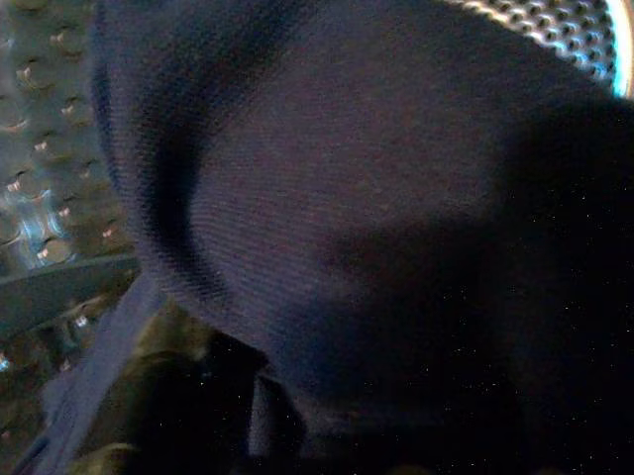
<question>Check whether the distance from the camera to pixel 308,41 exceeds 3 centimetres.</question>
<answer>Yes.</answer>
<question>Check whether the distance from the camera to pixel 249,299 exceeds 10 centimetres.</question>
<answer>No.</answer>
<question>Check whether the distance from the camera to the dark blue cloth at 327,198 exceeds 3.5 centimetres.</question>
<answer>Yes.</answer>
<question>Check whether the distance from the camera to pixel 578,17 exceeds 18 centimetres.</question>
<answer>Yes.</answer>
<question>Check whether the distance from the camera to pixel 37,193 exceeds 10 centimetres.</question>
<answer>Yes.</answer>
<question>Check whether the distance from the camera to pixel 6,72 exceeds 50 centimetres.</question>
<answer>No.</answer>
